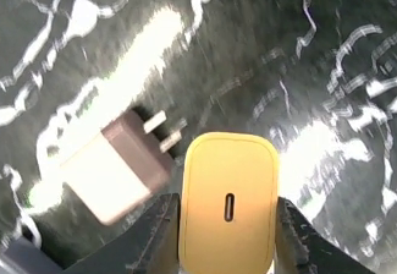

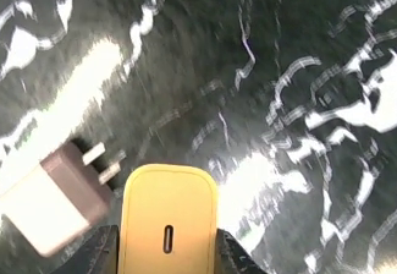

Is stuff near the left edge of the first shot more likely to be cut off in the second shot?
yes
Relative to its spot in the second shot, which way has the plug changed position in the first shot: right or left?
right
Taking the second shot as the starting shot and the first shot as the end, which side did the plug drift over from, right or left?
left
